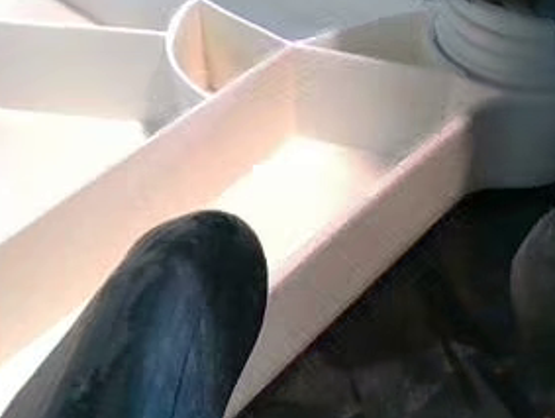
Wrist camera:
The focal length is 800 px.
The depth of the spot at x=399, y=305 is 0.18 metres.
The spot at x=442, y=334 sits 0.17 metres from the camera.
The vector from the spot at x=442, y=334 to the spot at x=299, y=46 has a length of 0.08 metres.
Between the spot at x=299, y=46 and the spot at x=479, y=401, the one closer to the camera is the spot at x=479, y=401.
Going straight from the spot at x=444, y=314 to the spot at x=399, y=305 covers 0.01 metres.
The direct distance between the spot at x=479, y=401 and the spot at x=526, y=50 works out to 0.08 metres.
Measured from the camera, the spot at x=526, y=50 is 0.17 metres away.
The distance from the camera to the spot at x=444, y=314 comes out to 0.18 metres.
